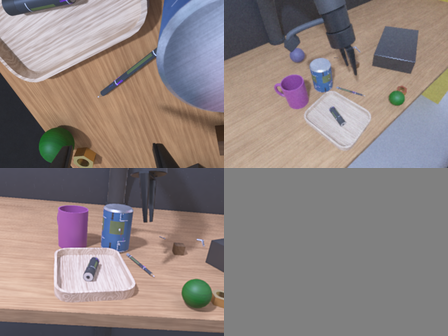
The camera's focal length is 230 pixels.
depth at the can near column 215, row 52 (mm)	112
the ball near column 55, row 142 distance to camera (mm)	313
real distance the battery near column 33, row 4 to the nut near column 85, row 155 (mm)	235
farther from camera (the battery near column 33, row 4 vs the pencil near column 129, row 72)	pencil
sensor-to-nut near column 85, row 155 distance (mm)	355
